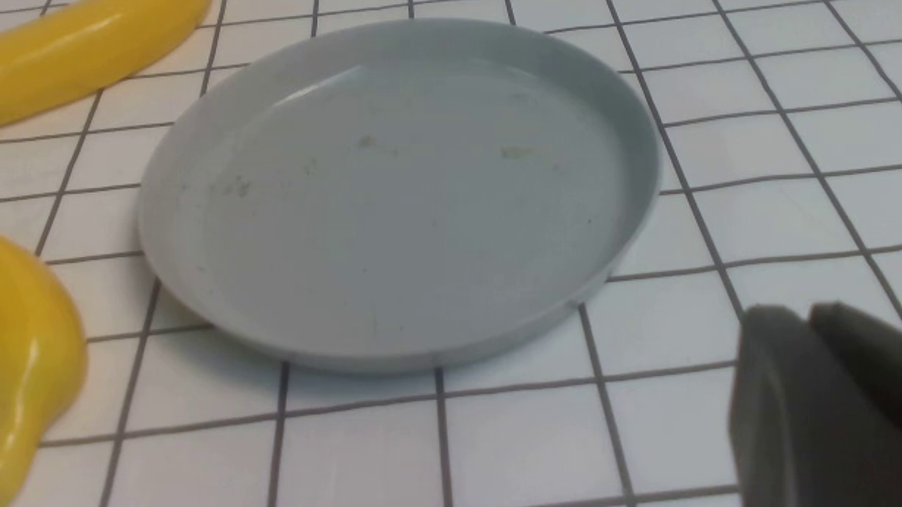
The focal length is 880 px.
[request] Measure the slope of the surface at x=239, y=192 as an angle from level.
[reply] 1°
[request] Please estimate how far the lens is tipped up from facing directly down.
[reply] 44°
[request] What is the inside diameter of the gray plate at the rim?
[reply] 0.18 m
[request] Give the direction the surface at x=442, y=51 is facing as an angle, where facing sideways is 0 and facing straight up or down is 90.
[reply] 38°
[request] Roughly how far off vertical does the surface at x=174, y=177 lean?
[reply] 35°
